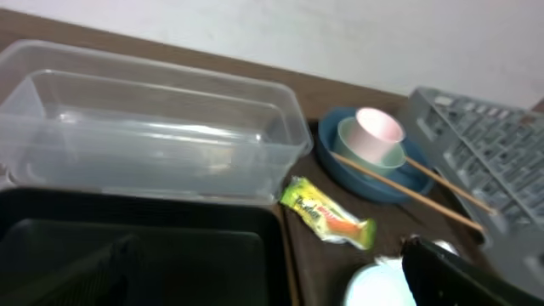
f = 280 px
**Question:** If a printed copy of the photo were rotated by 180 degrees once, where would the pink cup be, left or right?
**Answer:** left

**Question:** Sliding a ruler held flat across the picture from its bottom edge upward, which of the snack wrapper or the pink cup does the ruler reach first?
**Answer:** the snack wrapper

**Question:** If a horizontal line swept down the image from its top edge, which would it touch first, the snack wrapper or the pink cup?
**Answer:** the pink cup

